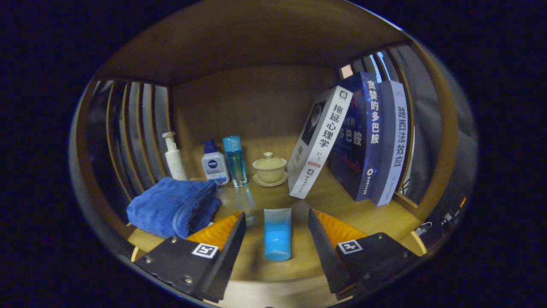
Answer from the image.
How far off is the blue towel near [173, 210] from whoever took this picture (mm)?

around 148 mm

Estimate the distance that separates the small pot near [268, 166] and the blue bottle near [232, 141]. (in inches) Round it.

around 4 in

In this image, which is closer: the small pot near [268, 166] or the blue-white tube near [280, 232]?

the blue-white tube

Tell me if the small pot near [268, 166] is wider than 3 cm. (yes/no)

yes

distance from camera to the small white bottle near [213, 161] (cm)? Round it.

around 32 cm

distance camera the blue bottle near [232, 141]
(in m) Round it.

around 0.29 m

